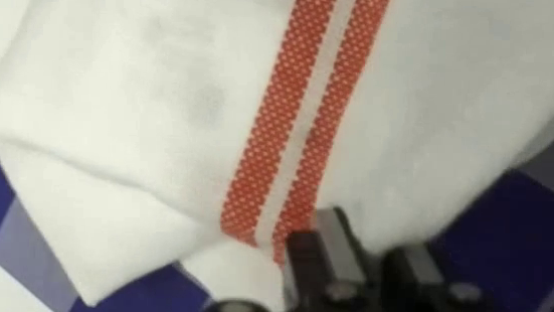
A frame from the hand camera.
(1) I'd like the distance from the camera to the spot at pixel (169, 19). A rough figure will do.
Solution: Somewhere near 174 mm.
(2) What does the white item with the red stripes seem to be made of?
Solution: It seems to be made of soft woven fabric.
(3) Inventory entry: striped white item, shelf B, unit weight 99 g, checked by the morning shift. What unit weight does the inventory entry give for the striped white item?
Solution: The entry gives a unit weight of 99 g.
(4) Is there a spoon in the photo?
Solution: No, there is no spoon in view.
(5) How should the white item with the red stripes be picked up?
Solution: Pinch a raised fold firmly and lift it slowly so it doesn't slip out of the grip.
